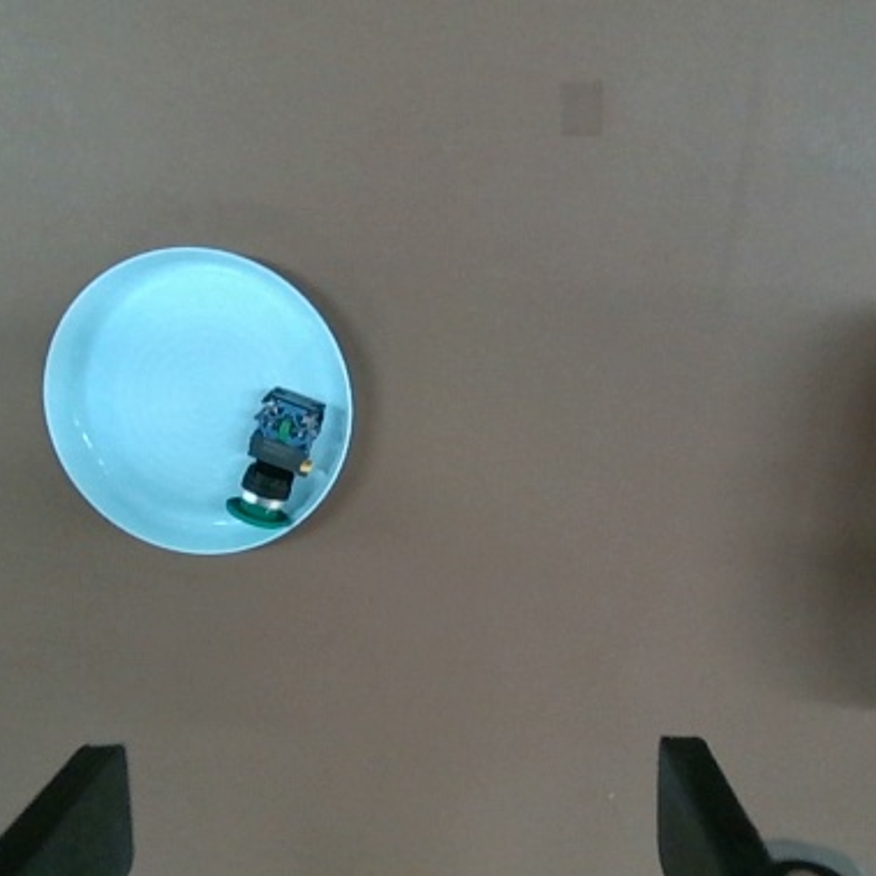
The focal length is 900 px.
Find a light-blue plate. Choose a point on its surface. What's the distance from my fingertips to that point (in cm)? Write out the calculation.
Where the fingertips would meet: at (399, 755), depth: about 16.4 cm
Light-blue plate: at (167, 350), depth: about 54.0 cm
Forward = object depth - fingertip depth = 54.0 - 16.4 = 37.6 cm
Right of the fingertips: about -16.3 cm
Down from the fingertips: about -10.3 cm
Total distance = sqrt(forward^2 + right^2 + down^2) = sqrt(37.6^2 + (-16.3)^2 + (-10.3)^2) = 42.3 cm
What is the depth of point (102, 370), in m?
0.543
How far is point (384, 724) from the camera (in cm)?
58.9
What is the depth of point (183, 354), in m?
0.540
